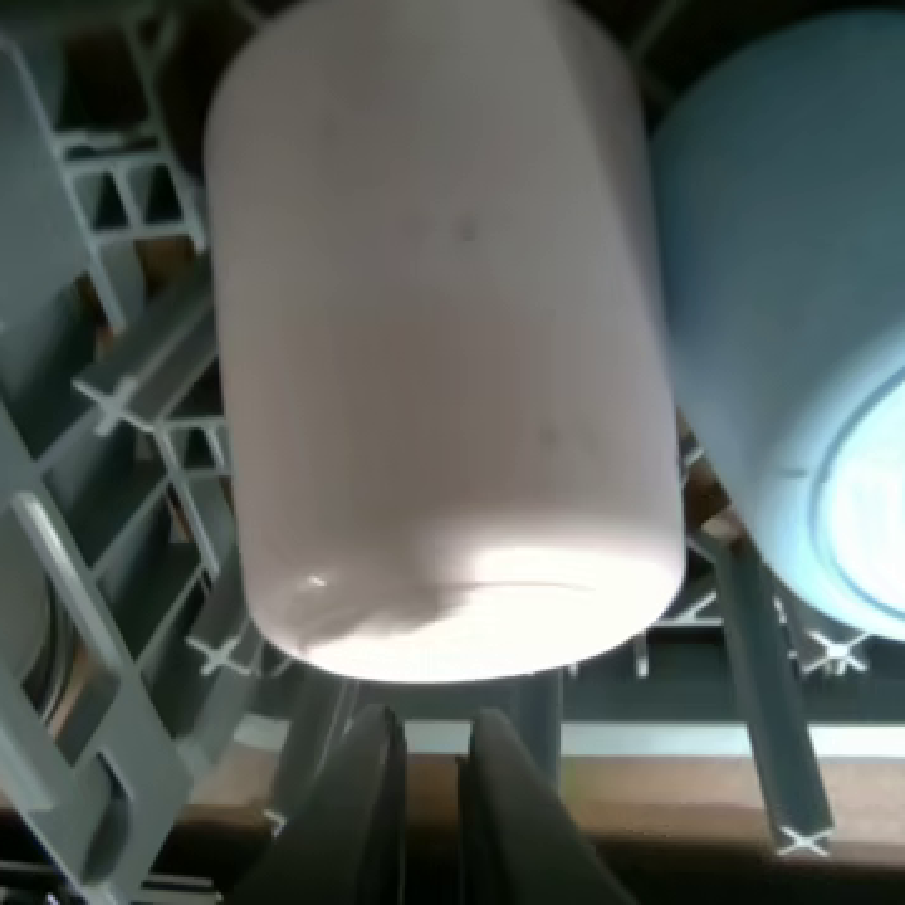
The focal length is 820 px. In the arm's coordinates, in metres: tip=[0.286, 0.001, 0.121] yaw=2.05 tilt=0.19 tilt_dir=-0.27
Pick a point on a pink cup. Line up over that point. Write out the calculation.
Pink cup: at (436, 328)
Spot straight below the gripper: (440, 663)
Gap right in the picture ≈ -0.003 m
Gap up in the picture ≈ 0.039 m
Picture right, in the arm's axes = (cos(yaw), sin(yaw)) = (cos(2.05), sin(2.05)) = (-0.461, 0.887)
Picture up, in the arm's axes = (-sin(yaw), cos(yaw)) = (-0.887, -0.461)
Move = gap right × picture right + gap up × picture up = -0.003 × (-0.461, 0.887) + 0.039 × (-0.887, -0.461) = (-0.033, -0.021) m
New position = tip + move = (0.286, 0.001) + (-0.033, -0.021) = (0.253, -0.020) m
Length of the move = √((-0.033)² + (-0.021)²) = 0.039 m
Lined up already (within 0.02 m)? 0.039 ≥ 0.02, so no
